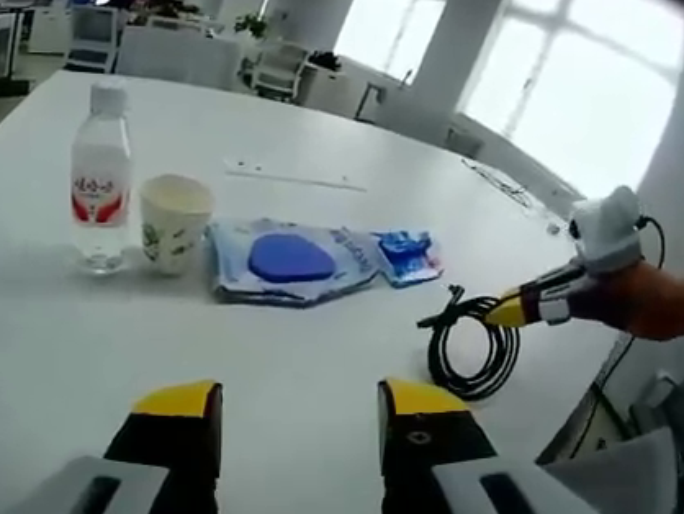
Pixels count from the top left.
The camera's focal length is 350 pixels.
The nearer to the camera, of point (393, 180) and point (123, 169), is point (123, 169).
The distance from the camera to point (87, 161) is 200 mm.
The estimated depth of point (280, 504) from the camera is 189 mm.
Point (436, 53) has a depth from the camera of 2828 mm.
